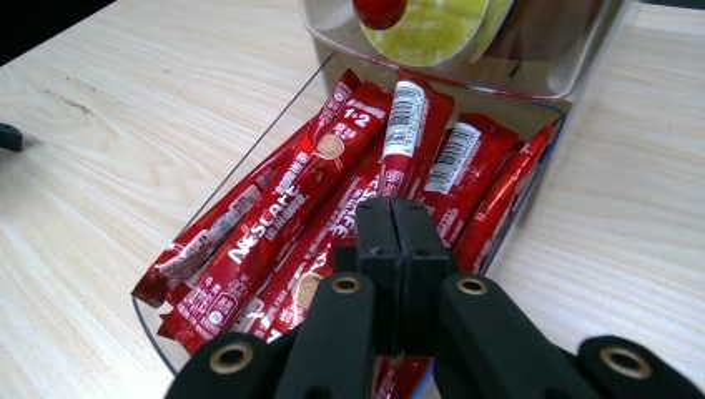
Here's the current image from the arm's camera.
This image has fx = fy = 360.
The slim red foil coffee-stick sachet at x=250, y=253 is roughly 22 mm across.
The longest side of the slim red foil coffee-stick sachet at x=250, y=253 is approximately 147 mm.
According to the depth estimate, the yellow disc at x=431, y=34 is 132 mm from the camera.
